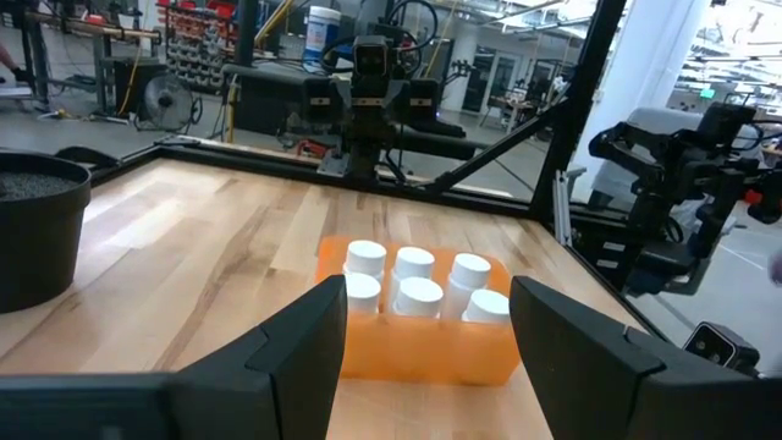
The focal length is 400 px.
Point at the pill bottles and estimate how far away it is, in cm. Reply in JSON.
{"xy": [414, 259], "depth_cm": 38.0}
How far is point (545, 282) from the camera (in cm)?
56.3
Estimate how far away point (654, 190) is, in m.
0.787
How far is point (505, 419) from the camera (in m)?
0.315
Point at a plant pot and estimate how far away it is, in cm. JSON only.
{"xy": [37, 238], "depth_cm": 30.0}
